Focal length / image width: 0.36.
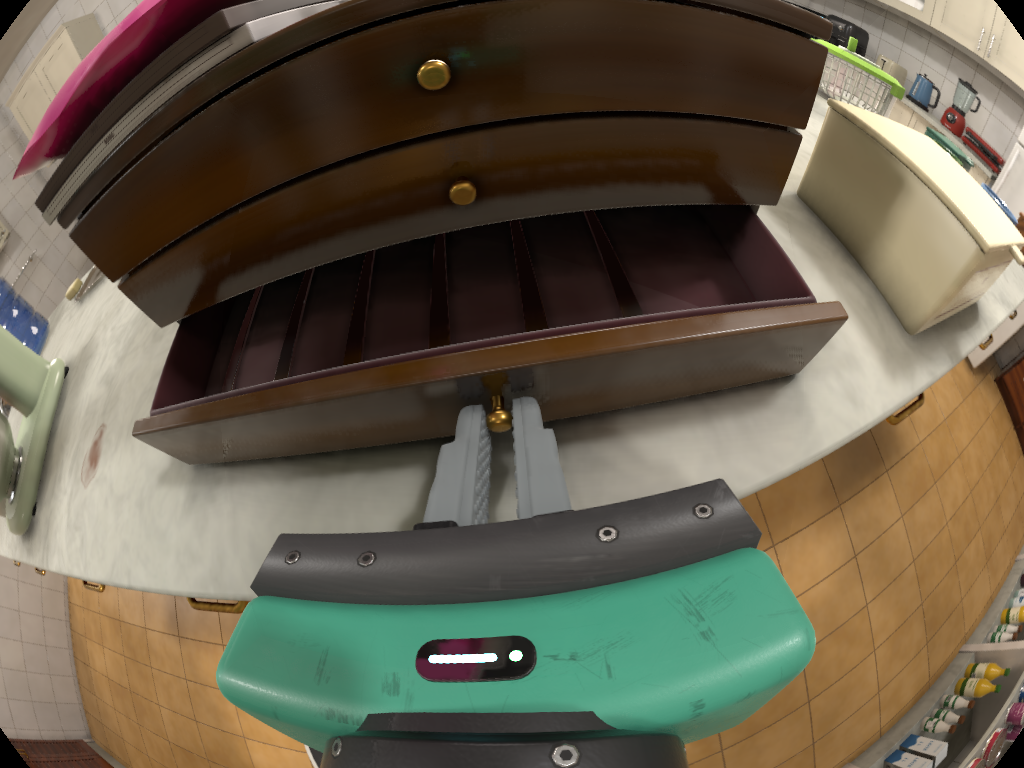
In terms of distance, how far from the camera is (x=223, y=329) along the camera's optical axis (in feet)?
0.801

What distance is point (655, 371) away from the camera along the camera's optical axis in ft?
0.515

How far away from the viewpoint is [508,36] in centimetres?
9.4

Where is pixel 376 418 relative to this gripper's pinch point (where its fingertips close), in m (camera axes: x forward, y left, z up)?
(0.001, 0.058, 0.000)

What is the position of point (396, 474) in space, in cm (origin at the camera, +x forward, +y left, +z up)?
(18.8, 6.2, -4.8)

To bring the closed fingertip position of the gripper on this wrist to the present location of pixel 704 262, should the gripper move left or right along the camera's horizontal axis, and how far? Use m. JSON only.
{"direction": "right", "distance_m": 0.134}

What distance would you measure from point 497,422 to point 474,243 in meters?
0.149

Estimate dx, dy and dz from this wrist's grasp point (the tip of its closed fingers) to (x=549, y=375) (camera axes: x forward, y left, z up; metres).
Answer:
(-0.015, -0.020, 0.020)

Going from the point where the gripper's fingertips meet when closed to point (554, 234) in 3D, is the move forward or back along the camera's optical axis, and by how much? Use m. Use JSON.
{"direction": "forward", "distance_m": 0.077}

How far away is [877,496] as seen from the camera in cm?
82.7

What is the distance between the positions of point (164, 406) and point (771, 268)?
1.301ft

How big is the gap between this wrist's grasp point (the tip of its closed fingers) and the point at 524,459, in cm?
4.8

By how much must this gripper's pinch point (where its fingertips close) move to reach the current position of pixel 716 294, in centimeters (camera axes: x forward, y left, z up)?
(4.0, -13.2, 7.2)

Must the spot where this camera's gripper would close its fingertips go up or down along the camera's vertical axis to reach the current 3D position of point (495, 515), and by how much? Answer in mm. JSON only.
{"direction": "down", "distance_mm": 48}

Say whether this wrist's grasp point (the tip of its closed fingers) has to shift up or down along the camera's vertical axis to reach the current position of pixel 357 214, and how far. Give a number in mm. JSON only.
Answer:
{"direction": "up", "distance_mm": 99}

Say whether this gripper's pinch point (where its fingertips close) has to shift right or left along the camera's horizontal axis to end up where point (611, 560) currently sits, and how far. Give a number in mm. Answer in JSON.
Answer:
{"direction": "right", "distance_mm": 23}

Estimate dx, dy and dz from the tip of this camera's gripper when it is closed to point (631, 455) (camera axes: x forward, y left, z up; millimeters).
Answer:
(15, -65, -20)

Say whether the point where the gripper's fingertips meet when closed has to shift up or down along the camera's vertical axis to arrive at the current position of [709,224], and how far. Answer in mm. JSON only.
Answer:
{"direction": "up", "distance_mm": 135}

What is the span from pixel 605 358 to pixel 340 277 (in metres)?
0.207

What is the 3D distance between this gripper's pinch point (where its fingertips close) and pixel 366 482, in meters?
0.087
